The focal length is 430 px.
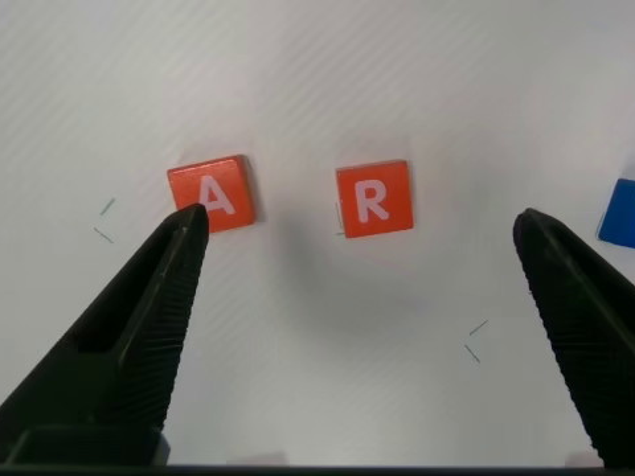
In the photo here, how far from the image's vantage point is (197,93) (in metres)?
0.184

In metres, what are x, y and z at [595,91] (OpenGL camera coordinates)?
(0.124, 0.065, -0.186)

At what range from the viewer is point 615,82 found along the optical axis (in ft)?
0.607

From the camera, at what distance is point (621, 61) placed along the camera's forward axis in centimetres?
18.3

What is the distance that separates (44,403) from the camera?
2.64 inches

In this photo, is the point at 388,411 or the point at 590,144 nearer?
the point at 590,144

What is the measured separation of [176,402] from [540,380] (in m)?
0.187

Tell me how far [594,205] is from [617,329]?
0.470 ft

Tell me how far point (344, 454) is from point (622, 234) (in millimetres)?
173

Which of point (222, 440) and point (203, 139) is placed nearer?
point (203, 139)

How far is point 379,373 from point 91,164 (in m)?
0.167

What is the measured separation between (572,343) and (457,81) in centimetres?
12.9

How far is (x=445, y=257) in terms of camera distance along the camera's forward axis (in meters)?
0.202

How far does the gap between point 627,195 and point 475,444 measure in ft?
0.479

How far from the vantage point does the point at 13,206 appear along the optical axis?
0.193 meters

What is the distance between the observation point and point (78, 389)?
0.070m

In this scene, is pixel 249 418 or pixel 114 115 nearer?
pixel 114 115

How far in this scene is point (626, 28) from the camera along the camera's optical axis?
0.590ft

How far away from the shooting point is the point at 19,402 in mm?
67

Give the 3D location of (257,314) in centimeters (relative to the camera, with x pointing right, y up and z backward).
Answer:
(-2.9, -3.7, -20.7)

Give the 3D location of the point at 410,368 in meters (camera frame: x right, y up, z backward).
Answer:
(0.047, -0.066, -0.215)
